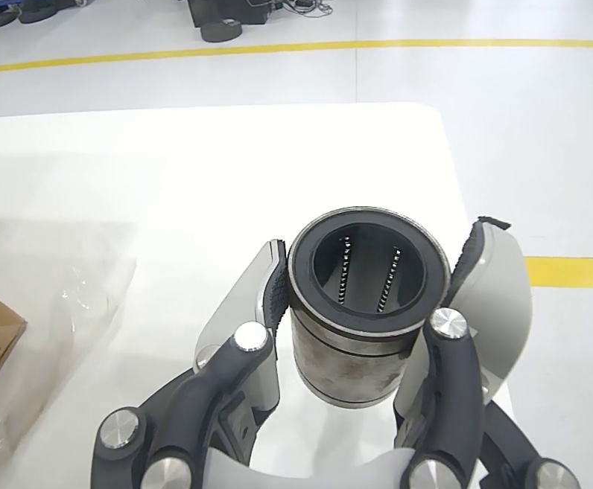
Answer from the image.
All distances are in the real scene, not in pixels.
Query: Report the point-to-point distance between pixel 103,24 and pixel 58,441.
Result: about 3.17 metres
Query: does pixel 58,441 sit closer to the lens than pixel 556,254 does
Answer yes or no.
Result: yes
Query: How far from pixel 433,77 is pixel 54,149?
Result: about 1.60 metres
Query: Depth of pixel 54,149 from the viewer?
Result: about 0.40 metres
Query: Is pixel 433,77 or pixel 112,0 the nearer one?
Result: pixel 433,77
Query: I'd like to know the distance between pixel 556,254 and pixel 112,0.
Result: about 3.63 metres
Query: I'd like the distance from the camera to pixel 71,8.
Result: about 2.87 metres
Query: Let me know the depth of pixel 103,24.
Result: about 2.54 metres
